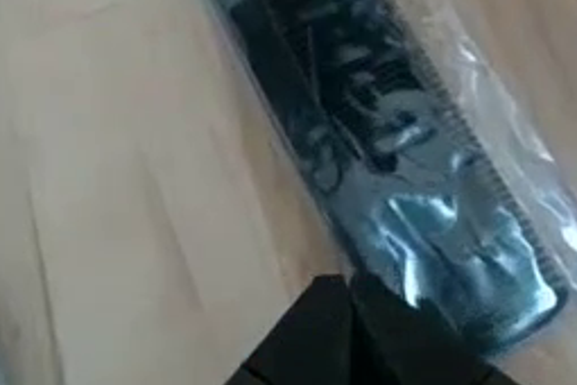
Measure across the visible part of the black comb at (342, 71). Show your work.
Actual size: about 2.8 cm
Edges: (271, 114), (406, 34)
Size in pixels = sqrt((406 - 271)^2 + (114 - 34)^2) = 157 px
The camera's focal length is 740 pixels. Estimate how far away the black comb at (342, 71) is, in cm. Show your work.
Distance = focal length * actual size / size in pixels = 740 * 2.8 / 157 = 13.2 cm
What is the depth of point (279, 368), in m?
0.074
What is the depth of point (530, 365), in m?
0.114
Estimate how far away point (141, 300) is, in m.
0.131
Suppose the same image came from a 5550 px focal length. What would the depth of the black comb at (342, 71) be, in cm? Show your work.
Distance = focal length * actual size / size in pixels = 5550 * 2.8 / 157 = 99.0 cm
